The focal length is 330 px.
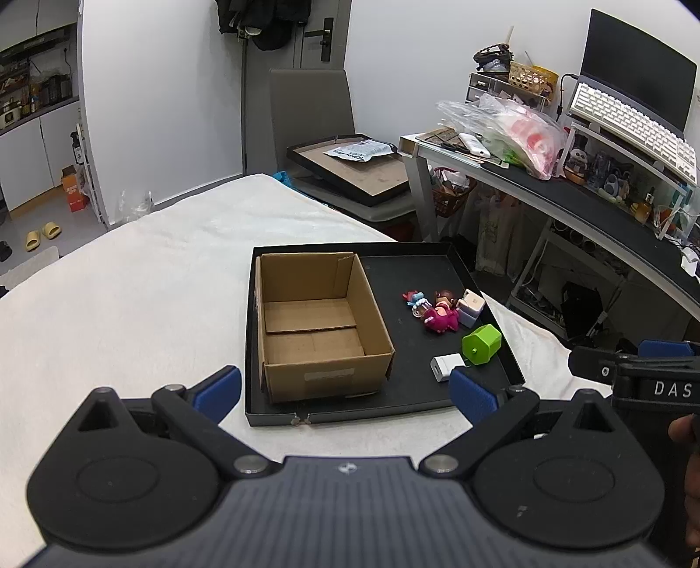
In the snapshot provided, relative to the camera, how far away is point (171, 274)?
0.570m

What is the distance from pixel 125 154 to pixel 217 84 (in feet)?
2.044

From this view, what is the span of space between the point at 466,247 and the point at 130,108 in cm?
165.2

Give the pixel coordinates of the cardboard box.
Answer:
(320, 323)

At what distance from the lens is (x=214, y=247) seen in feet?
2.127

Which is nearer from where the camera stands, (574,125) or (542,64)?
(574,125)

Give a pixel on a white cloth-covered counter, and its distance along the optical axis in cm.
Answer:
(131,306), 49.6 cm

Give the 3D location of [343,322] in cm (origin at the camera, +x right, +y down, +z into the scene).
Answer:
(-0.5, 4.6, 51.0)

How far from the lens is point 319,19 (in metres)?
1.021

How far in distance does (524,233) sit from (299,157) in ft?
2.306

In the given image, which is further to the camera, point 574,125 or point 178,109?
point 178,109

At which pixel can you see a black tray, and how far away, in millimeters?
[438, 267], 653 millimeters

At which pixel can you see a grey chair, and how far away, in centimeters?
(306,105), 100.6 centimeters

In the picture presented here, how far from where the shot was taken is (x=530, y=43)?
0.603 m

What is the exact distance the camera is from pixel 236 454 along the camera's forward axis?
6.1 centimetres

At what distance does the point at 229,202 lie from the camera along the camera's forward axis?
2.609 ft

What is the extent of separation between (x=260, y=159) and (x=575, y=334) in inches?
69.31

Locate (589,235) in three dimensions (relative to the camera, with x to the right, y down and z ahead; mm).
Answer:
(429, -102, 453)

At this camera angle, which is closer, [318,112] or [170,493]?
[170,493]

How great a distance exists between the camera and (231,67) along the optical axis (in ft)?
4.600

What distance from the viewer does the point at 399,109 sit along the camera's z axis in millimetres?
1049
